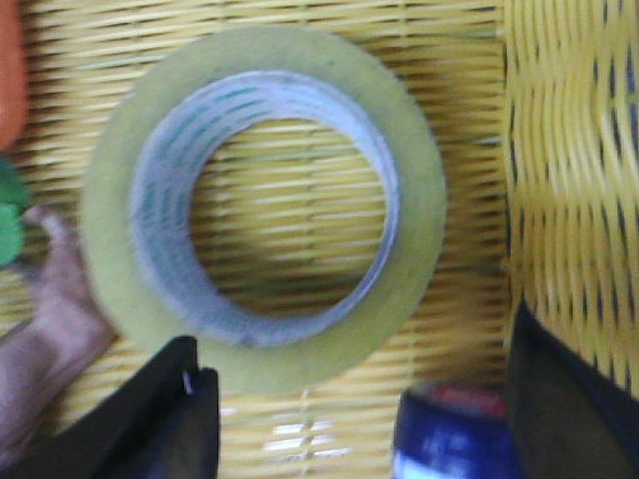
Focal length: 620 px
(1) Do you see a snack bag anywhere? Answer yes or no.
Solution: No.
(2) Compute the norm of the vector from the yellow basket at pixel [591, 145] to the spot at pixel [134, 327]. Use cm. Digits only.
Solution: 14.9
